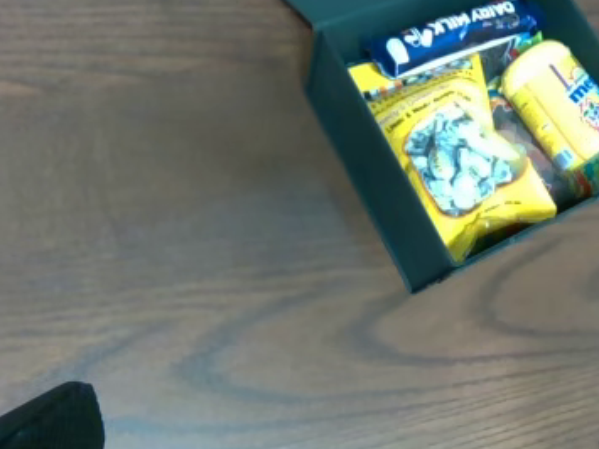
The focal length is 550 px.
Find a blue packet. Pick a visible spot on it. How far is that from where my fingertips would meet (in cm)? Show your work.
Where the fingertips would meet: at (342, 412), depth ≈ 9.5 cm
Blue packet: at (409, 51), depth ≈ 40.1 cm
Forward = object depth - fingertip depth = 40.1 - 9.5 = 30.6 cm
Right of the fingertips ≈ 4.6 cm
Down from the fingertips ≈ -15.6 cm
Total distance = √(forward² + right² + down²) = √(30.6² + 4.6² + (-15.6)²) = 34.7 cm
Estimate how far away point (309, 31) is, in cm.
44.7
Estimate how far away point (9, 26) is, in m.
0.402
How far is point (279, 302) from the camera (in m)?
0.380
